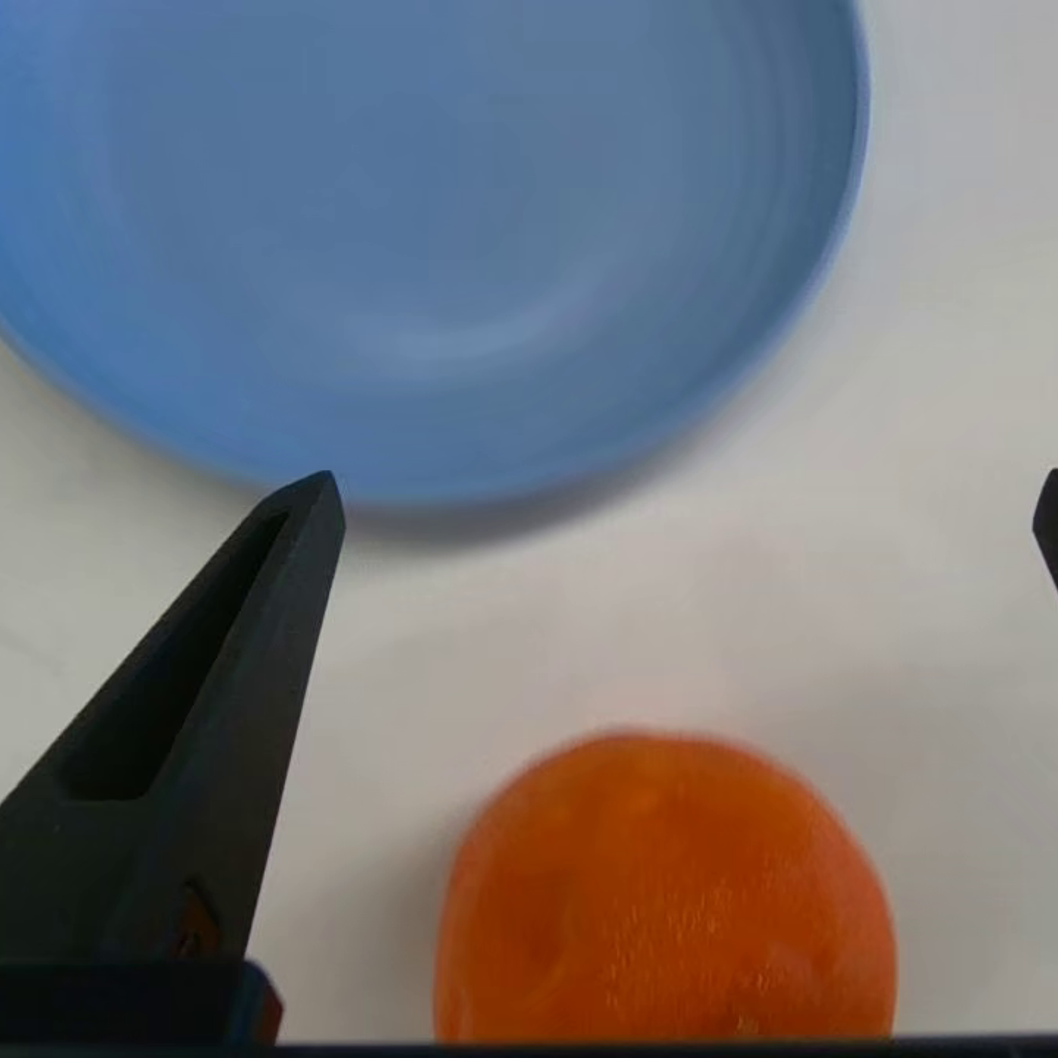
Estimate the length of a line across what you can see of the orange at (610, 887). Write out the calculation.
Actual size ≈ 6.9 cm
Edge pixels: (447, 887), (883, 887)
Apparent size = 883 - 447 = 436 px
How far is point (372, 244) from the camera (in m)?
0.21
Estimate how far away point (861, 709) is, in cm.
21.3
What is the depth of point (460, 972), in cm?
14.2
